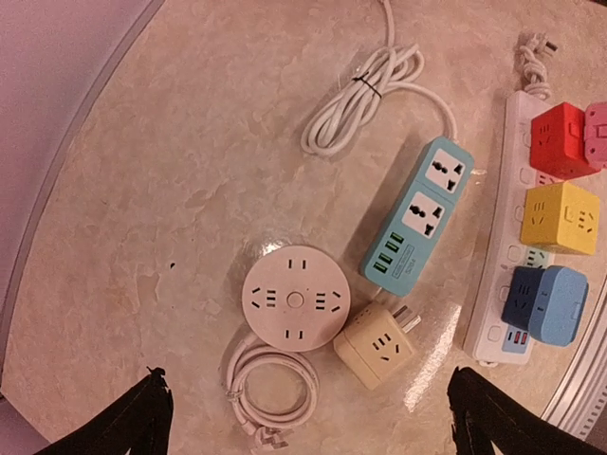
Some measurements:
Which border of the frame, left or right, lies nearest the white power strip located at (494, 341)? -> Right.
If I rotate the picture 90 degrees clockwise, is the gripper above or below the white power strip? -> Above.
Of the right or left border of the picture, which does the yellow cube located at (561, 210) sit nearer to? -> Right.
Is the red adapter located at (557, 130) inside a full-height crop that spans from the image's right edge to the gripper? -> Yes.
